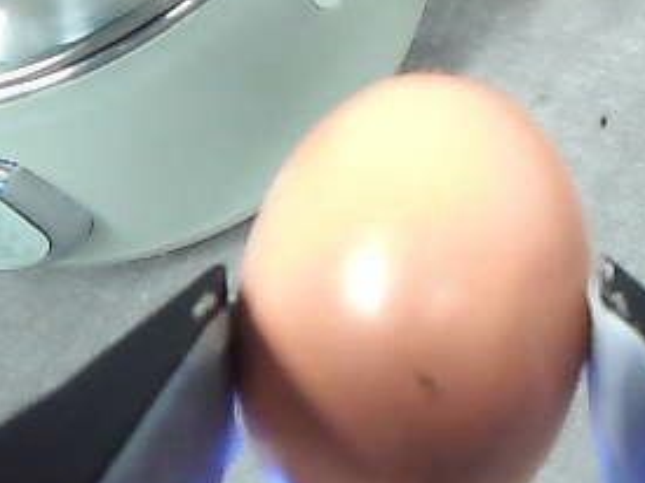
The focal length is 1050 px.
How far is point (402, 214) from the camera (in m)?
0.11
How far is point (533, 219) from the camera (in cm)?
11.7
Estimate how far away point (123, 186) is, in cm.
31.5
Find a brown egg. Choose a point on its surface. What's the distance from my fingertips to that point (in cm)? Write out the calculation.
Where the fingertips would meet: at (411, 292), depth ≈ 13.4 cm
Brown egg: at (411, 315), depth ≈ 10.7 cm
Forward = object depth − fingertip depth = 10.7 − 13.4 = -2.7 cm
Right of the fingertips ≈ 0.0 cm
Down from the fingertips ≈ -0.3 cm
Total distance = √(forward² + right² + down²) = √((-2.7)² + 0.0² + (-0.3)²) = 2.7 cm
